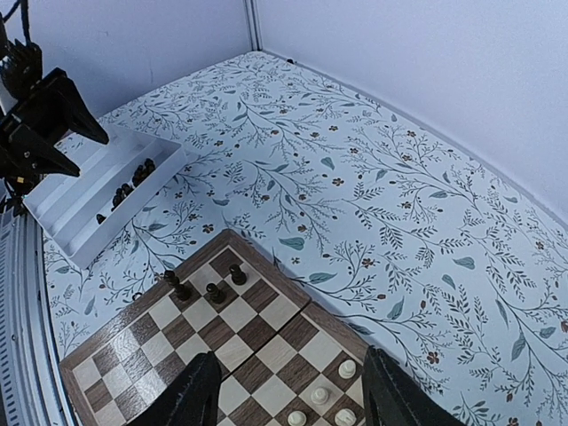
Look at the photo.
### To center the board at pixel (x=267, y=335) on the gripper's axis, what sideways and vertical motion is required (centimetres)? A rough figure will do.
2 centimetres left; 14 centimetres down

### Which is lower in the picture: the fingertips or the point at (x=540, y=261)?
The fingertips

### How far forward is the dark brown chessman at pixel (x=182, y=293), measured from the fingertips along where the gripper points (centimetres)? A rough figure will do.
18 centimetres

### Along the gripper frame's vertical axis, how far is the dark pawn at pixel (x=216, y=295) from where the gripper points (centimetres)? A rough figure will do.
12 centimetres down

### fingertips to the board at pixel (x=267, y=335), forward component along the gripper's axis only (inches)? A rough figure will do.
6 inches

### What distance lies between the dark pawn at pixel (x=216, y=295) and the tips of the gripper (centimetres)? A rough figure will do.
22 centimetres

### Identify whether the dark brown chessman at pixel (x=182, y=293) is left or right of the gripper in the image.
Left

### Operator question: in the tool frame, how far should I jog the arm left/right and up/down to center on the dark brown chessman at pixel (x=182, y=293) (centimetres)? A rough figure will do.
11 centimetres left; 12 centimetres down

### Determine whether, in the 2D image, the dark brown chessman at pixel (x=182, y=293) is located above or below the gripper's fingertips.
Above

